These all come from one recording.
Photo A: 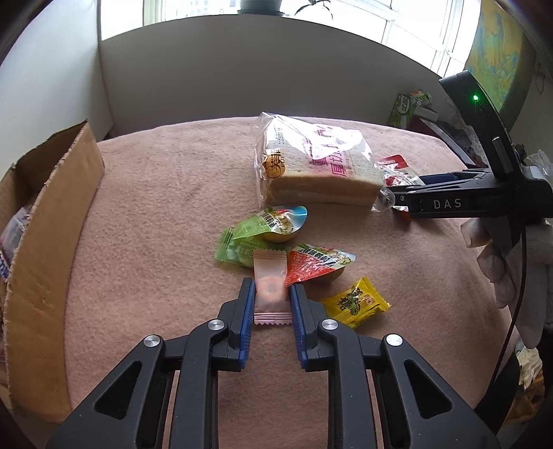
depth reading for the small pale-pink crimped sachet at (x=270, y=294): 0.119 m
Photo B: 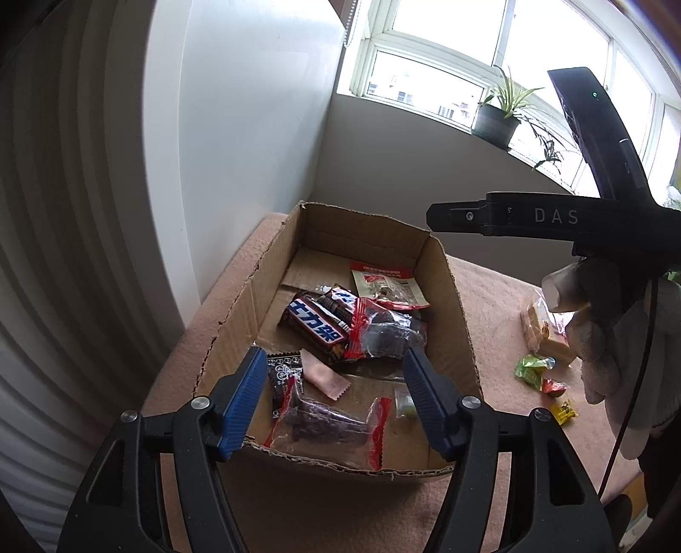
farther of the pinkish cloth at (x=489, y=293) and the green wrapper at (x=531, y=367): the pinkish cloth
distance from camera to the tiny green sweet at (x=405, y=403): 0.178 m
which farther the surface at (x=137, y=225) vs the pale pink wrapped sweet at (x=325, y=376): the pale pink wrapped sweet at (x=325, y=376)
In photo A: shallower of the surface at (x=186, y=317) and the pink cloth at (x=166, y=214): the surface at (x=186, y=317)
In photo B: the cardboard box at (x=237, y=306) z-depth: 0.166 m
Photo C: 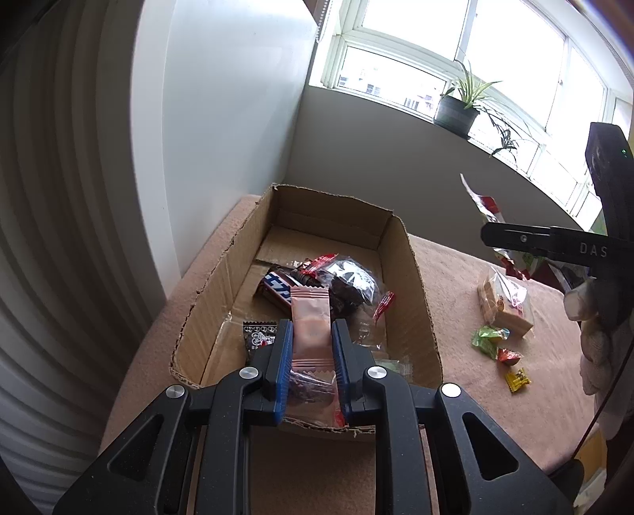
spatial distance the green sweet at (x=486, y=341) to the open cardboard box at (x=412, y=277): 0.156 m
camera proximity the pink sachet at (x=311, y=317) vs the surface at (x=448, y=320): the pink sachet at (x=311, y=317)
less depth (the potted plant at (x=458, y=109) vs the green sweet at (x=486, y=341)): the green sweet
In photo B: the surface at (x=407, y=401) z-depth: 0.179 m
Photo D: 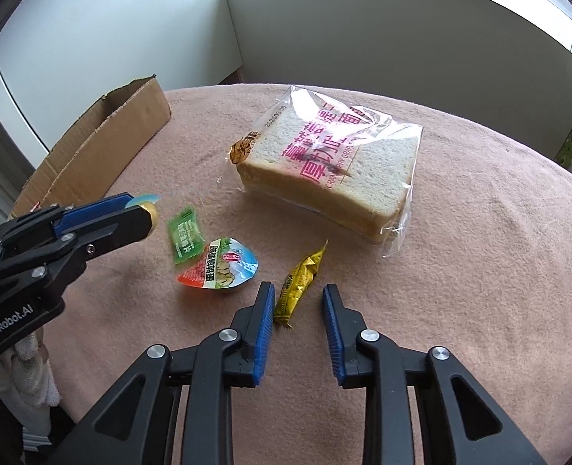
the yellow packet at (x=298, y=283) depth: 0.122 m
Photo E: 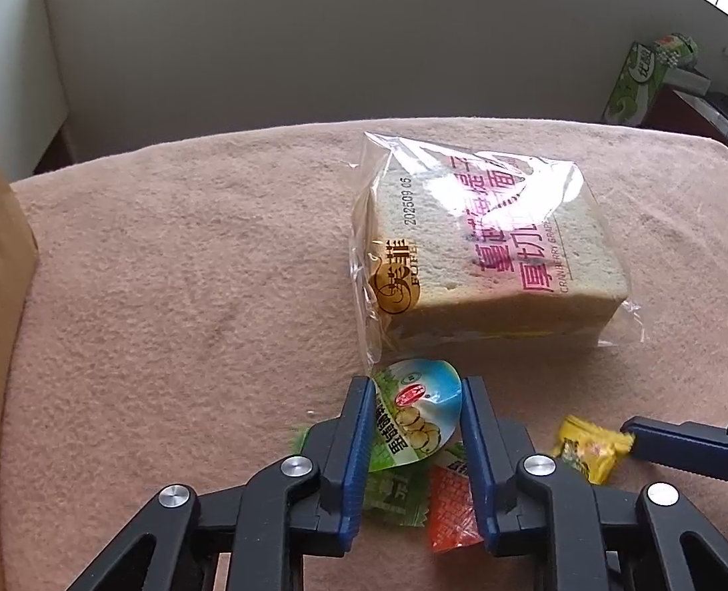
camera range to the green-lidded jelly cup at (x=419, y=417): 0.117 m
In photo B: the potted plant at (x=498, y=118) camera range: 0.548 m
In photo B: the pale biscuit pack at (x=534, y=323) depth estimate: 0.271 m
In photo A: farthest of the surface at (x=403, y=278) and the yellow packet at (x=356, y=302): the surface at (x=403, y=278)
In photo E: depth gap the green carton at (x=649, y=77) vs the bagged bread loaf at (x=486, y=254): 0.481 m
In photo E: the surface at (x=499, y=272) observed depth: 0.136 m
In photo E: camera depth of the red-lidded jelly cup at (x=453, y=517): 0.107 m
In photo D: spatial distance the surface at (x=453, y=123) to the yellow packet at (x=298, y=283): 0.226 m
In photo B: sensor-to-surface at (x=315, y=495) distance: 0.131 m
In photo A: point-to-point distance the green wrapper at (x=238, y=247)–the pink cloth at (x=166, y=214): 0.069 m
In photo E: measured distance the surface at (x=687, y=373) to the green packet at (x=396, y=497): 0.150 m
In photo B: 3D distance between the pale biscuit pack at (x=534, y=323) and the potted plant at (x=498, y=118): 0.641 m
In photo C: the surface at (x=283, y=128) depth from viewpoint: 0.544 m
